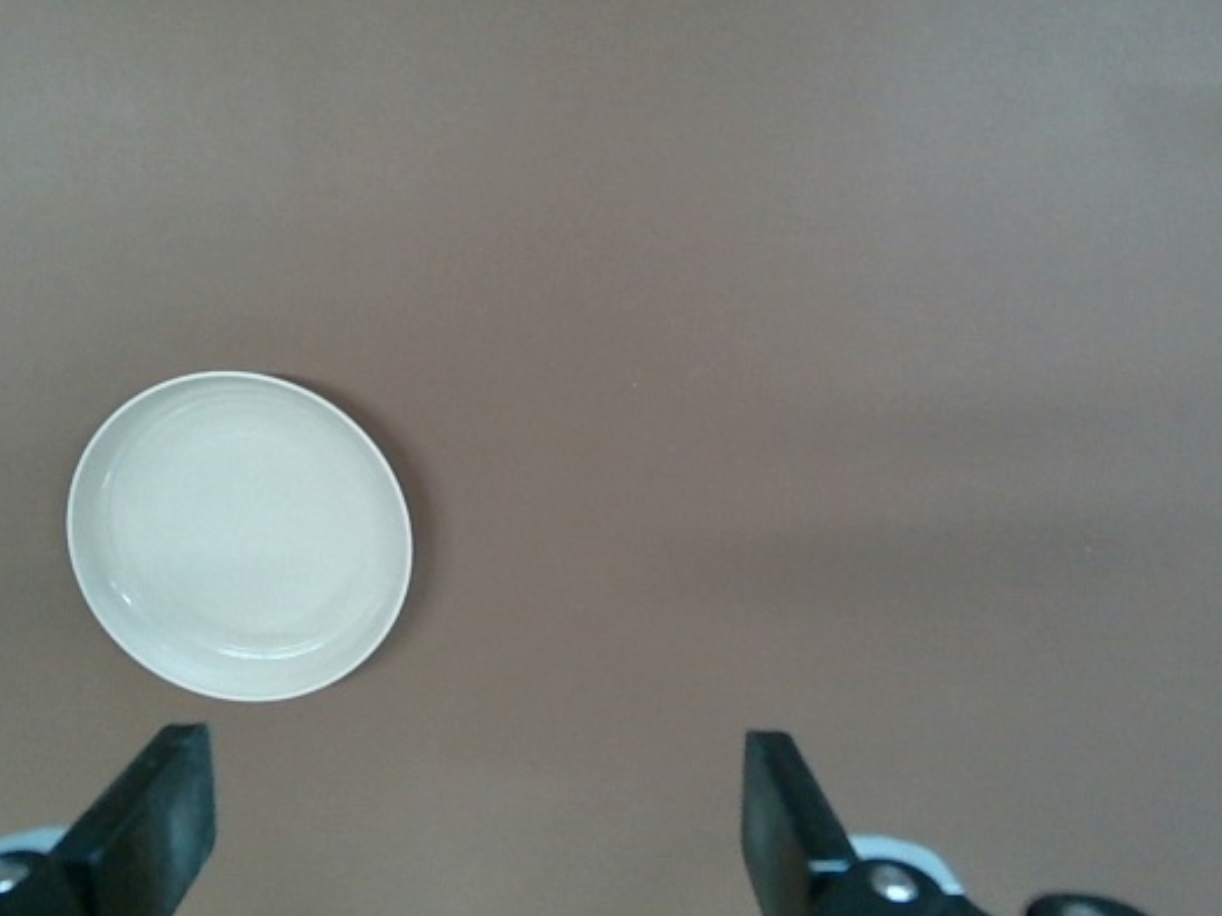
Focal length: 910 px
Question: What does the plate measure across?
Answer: Around 196mm, I'd say.

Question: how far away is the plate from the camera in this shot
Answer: Estimated at 536mm.

